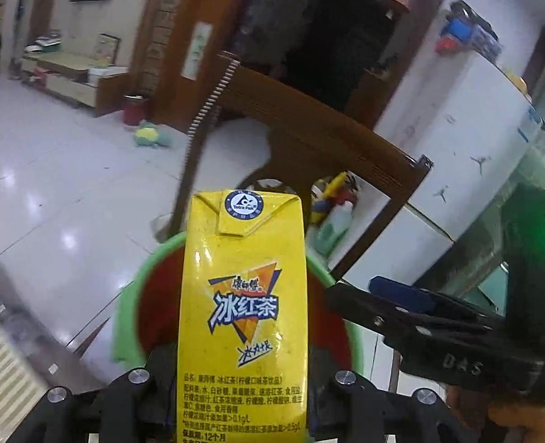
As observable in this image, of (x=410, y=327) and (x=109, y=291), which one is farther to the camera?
(x=109, y=291)

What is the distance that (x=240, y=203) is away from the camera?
93mm

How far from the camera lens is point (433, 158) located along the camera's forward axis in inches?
42.51

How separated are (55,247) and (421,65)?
213.8 cm

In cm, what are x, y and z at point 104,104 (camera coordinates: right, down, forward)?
(-138.0, -105.4, 191.1)

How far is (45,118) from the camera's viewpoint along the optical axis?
1.658 metres

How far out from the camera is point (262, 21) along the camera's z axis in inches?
77.50

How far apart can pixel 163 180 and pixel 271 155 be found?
1314 millimetres

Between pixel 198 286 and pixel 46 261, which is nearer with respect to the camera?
pixel 198 286

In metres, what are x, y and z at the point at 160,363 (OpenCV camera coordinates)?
(-0.038, 0.047, 0.080)

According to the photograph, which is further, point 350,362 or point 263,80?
point 263,80

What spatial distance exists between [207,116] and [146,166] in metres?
1.376

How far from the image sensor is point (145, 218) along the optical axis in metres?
1.328

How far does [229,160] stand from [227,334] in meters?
2.105

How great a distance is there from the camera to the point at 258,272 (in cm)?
8.3

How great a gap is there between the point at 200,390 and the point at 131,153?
1946 millimetres

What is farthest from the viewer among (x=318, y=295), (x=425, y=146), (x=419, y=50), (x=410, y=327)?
(x=419, y=50)

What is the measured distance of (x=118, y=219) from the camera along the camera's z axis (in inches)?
49.00

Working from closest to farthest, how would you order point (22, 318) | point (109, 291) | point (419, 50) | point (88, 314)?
point (22, 318), point (88, 314), point (109, 291), point (419, 50)

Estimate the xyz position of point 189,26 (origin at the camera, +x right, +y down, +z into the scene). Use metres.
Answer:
(-0.558, -1.500, 1.655)

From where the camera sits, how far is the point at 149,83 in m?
1.964

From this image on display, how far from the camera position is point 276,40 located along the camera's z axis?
8.057 feet

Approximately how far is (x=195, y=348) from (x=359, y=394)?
51mm
